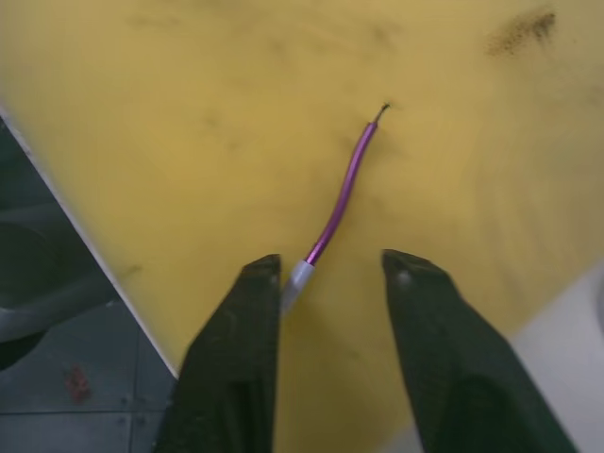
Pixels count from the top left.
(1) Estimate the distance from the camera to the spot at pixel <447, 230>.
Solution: 0.116 metres
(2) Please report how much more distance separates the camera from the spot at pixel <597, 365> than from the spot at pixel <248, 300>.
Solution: 0.041 metres
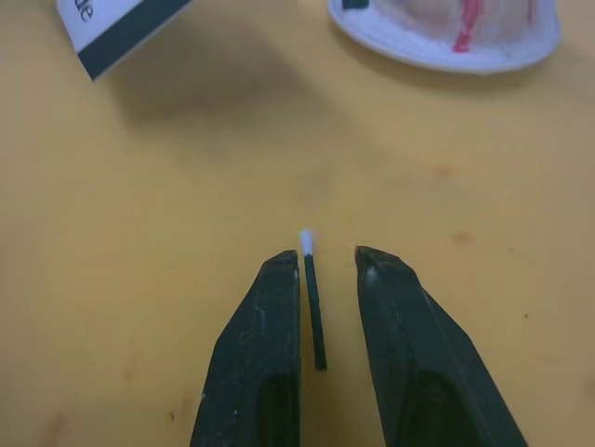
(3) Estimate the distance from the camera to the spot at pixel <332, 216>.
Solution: 0.129 metres
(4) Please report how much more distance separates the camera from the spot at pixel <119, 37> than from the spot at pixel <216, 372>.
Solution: 0.062 metres
